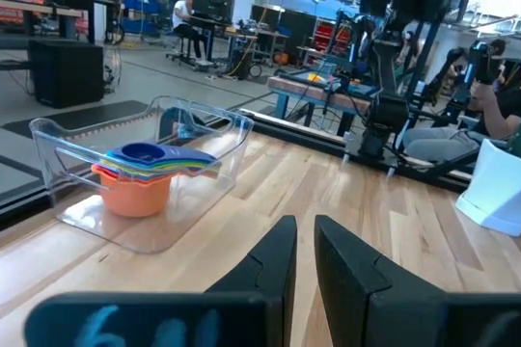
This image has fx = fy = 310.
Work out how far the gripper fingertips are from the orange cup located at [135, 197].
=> 30.7 cm
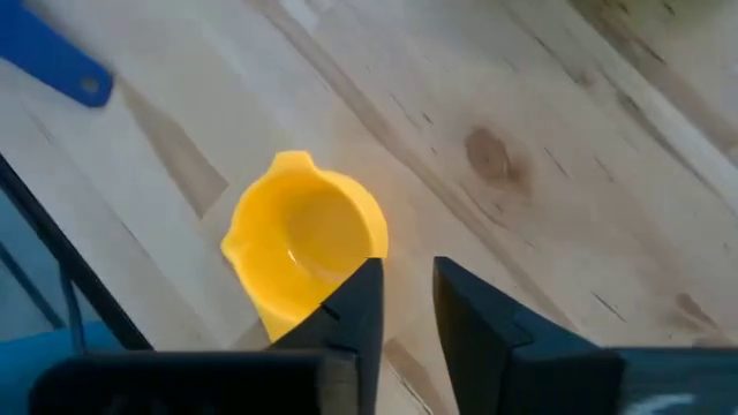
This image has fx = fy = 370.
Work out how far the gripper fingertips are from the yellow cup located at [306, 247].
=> 10.3 cm
